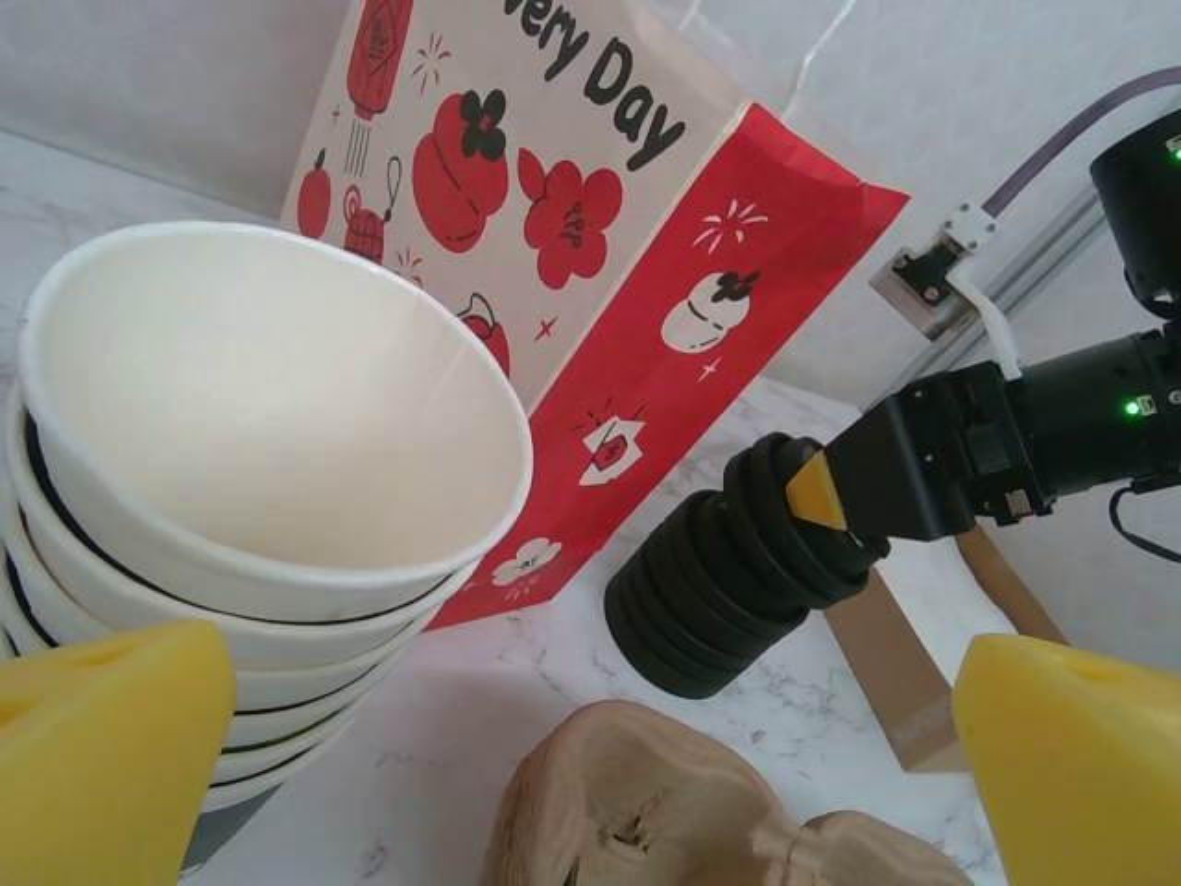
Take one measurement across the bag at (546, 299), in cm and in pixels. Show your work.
Actual size ≈ 23.1 cm
Edge pixels: (320, 98), (700, 437)
Size in the image = √((700 - 320)² + (437 - 98)²) = 509 px
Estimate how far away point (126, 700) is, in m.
0.07
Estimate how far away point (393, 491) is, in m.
0.18
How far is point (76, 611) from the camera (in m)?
0.12
